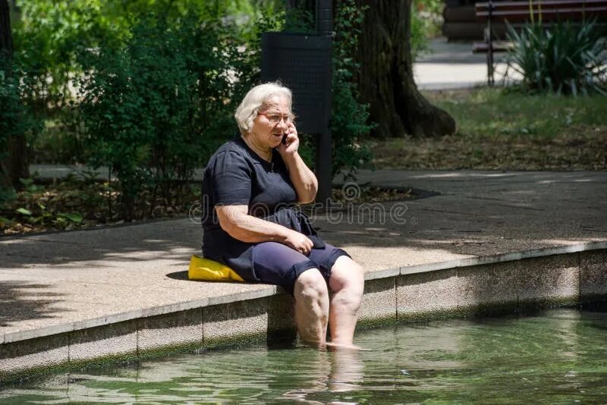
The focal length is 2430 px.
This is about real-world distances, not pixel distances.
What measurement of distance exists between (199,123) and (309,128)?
1.82 meters

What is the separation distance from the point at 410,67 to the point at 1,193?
1203 centimetres

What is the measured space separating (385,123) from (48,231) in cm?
1200

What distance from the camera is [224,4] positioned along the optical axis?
108 ft

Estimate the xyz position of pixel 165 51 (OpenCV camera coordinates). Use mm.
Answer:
(-1053, -1157, 18578)

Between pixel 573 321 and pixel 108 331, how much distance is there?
3586 mm

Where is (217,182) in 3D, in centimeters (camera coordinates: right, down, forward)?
(-44, -10, 1248)

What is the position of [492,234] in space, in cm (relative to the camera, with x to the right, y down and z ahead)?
(120, 20, 1537)

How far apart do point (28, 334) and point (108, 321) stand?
0.63 m

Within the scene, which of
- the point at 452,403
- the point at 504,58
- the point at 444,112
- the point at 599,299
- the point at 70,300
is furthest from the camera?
the point at 504,58

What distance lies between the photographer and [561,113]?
31687mm

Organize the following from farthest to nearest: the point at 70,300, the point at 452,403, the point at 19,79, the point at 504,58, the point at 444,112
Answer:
1. the point at 504,58
2. the point at 444,112
3. the point at 19,79
4. the point at 70,300
5. the point at 452,403

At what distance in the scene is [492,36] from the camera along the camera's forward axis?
5803 cm

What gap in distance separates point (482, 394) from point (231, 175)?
8.74 ft

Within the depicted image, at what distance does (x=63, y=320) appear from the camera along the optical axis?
1063 cm

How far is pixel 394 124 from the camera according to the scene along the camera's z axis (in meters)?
28.4

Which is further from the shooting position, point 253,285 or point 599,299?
point 599,299

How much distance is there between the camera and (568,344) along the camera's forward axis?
12.4m

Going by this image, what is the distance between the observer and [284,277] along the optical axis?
12.0 m

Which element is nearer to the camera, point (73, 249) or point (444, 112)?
point (73, 249)

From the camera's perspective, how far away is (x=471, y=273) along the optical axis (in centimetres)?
1365

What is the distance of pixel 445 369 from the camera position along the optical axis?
11234 mm
